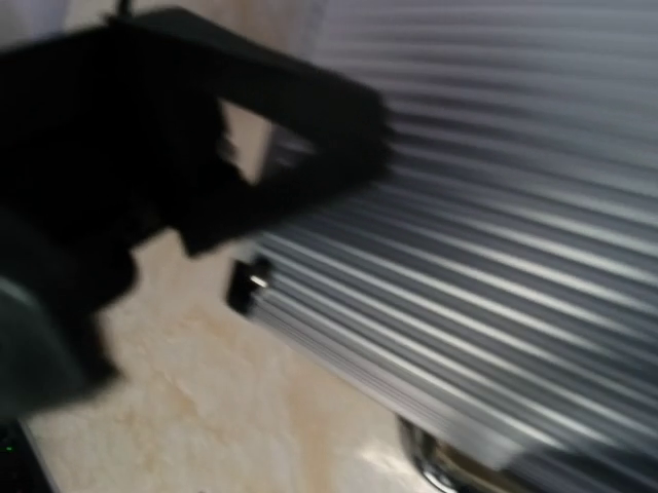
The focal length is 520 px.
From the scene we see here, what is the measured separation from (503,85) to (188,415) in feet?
0.81

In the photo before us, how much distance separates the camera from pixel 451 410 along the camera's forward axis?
10.3 cm

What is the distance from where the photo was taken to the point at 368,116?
0.09 metres

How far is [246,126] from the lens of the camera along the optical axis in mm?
272

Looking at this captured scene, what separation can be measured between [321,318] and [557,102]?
2.95 inches

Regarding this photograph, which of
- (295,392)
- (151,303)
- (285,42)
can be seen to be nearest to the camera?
(295,392)

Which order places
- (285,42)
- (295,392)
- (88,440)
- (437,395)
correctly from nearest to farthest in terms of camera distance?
(437,395) < (295,392) < (285,42) < (88,440)

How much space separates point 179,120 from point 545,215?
0.09m

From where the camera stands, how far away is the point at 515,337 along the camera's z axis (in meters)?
0.10

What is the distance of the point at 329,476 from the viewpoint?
0.21m

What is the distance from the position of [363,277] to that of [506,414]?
0.150 feet

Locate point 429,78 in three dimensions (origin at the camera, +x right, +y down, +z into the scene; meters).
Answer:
(0.024, -0.039, 0.116)

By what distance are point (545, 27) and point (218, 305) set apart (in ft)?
0.70

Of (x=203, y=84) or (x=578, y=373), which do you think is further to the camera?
(x=203, y=84)

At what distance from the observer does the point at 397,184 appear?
0.12m

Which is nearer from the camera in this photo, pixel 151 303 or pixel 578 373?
pixel 578 373

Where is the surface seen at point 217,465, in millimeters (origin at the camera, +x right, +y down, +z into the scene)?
(-55, 114, 258)

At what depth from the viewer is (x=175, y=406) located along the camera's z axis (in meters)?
0.29

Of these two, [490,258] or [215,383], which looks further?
[215,383]

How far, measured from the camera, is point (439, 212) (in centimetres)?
11.1

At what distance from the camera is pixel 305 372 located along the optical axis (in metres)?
0.22

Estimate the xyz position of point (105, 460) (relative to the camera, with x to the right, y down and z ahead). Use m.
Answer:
(-0.161, 0.157, 0.353)

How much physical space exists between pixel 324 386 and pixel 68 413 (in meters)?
0.31
